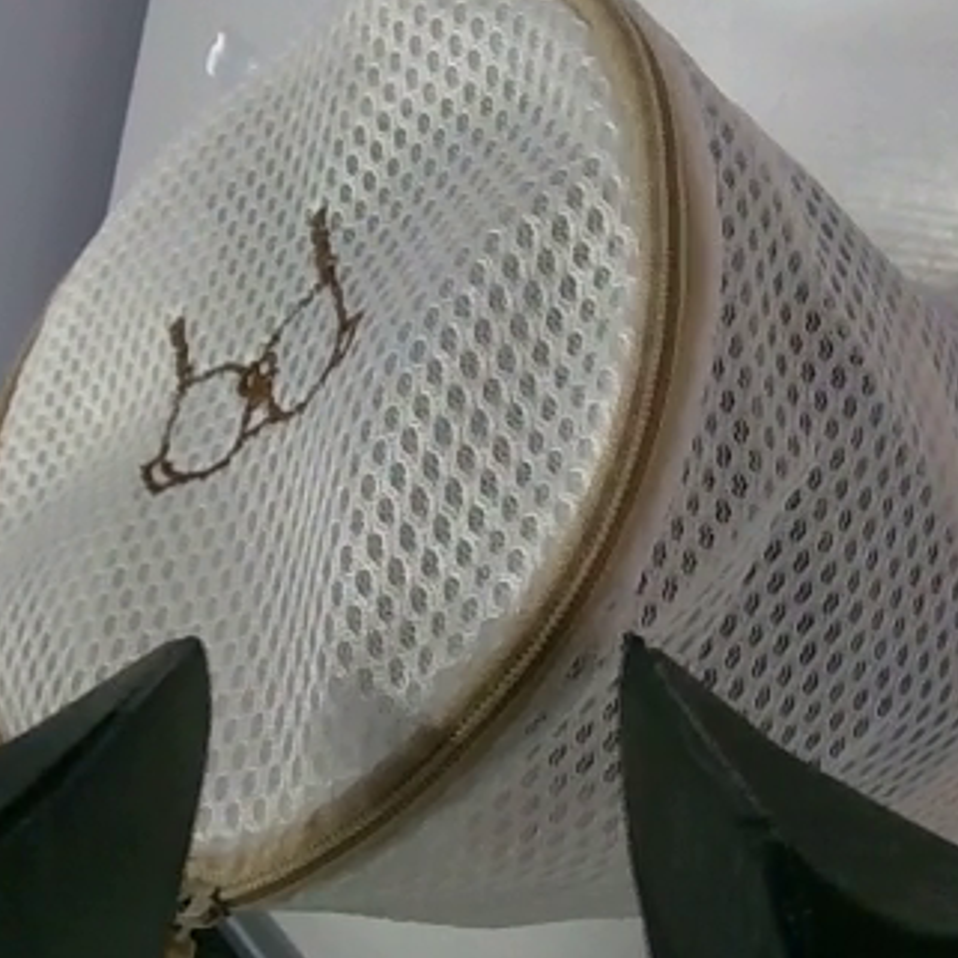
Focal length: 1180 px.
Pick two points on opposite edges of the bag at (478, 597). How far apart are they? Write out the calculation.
True size ≈ 13.6 cm
Endpoints: (214, 895), (832, 198)
Apparent size = sqrt((832 - 214)^2 + (895 - 198)^2) = 932 px
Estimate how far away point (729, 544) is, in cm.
15.4
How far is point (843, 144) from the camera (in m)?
0.29
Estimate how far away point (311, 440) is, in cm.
16.6
